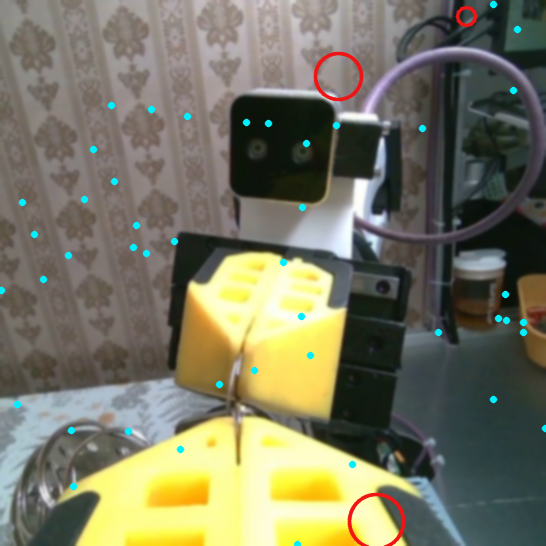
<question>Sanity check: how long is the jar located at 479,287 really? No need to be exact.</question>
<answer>12 centimeters.</answer>
